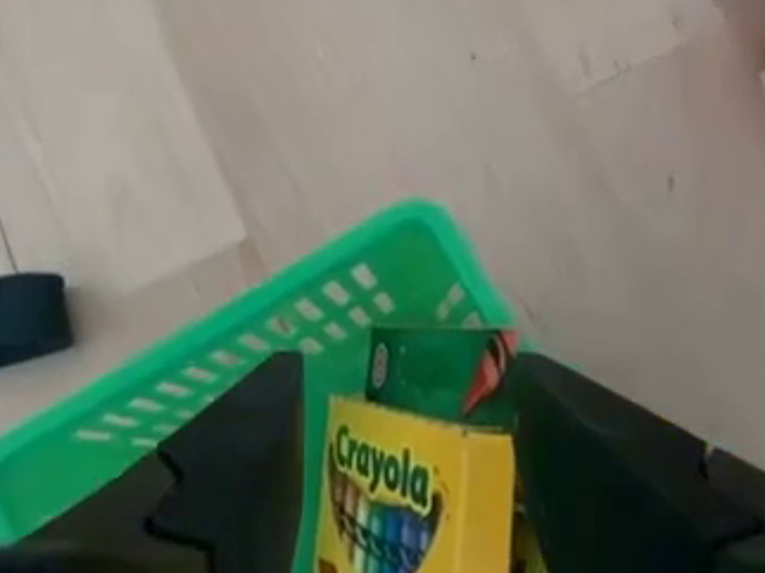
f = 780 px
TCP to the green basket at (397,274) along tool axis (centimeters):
5.9
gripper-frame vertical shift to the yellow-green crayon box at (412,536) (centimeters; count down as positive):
4.4
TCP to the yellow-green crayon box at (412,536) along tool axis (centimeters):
2.1
